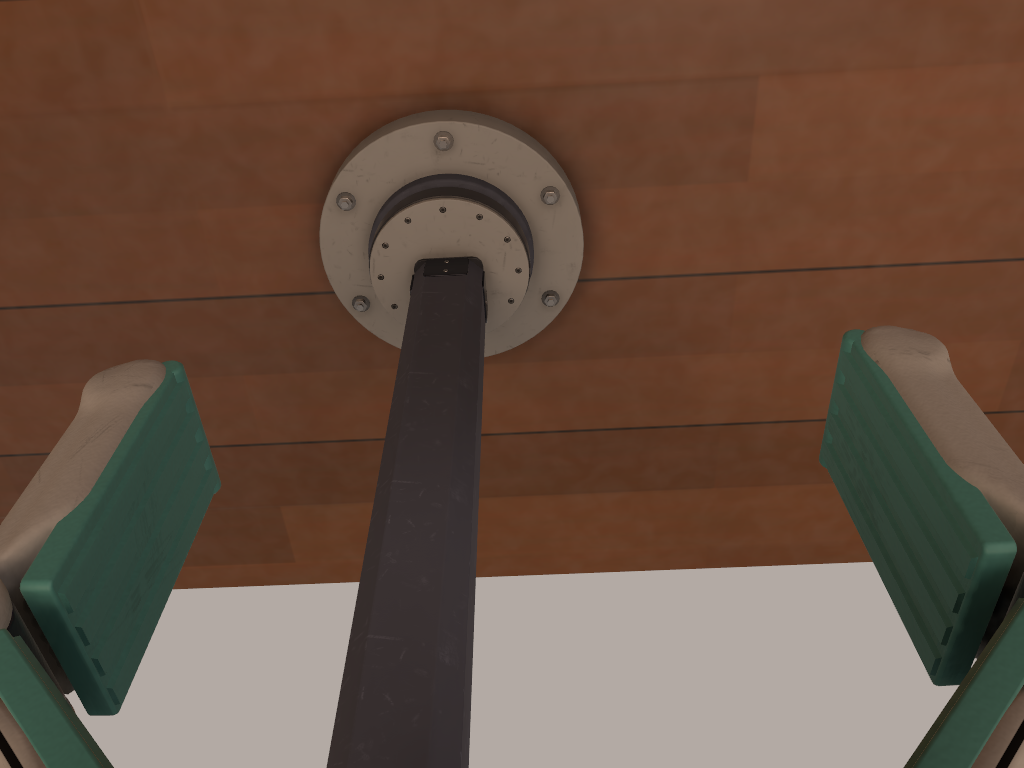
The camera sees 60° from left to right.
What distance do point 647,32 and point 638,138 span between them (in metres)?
0.133

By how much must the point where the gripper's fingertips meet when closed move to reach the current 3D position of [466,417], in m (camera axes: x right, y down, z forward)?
(-0.045, 0.030, 0.736)

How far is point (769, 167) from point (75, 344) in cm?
104.9

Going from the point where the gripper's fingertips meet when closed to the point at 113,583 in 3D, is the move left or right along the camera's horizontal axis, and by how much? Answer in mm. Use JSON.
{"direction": "left", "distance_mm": 49}

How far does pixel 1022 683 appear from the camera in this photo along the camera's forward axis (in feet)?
0.259

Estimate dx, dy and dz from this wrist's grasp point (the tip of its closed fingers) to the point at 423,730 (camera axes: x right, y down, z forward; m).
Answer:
(-0.059, 0.226, 0.446)

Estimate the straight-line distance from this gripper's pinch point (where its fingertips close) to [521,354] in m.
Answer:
1.220

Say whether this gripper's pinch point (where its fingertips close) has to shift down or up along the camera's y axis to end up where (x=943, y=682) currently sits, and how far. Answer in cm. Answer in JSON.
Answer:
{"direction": "down", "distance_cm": 3.2}

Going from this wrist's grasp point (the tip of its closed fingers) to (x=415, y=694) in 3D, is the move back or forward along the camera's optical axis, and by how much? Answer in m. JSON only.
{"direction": "forward", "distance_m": 0.469}

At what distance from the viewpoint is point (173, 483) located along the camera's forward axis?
0.414ft

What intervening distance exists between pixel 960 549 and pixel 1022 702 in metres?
0.022

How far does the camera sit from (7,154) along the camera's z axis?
1.167m

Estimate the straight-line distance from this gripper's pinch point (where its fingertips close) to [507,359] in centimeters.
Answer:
122.5

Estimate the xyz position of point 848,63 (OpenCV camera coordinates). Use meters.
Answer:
(0.422, -0.402, 1.103)

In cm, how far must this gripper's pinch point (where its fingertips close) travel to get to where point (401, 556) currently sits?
59.7

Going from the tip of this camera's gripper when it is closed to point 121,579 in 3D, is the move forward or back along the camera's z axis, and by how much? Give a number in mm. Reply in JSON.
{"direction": "back", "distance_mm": 28}

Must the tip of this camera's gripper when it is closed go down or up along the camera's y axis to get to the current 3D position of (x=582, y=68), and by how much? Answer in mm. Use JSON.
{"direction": "up", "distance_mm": 400}

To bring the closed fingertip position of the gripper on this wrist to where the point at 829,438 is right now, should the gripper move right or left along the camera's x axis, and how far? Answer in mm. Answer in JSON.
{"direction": "right", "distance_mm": 49}

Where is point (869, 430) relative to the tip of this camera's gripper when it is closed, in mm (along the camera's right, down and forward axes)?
(49, 3, -16)

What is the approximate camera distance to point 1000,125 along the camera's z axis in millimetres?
1150
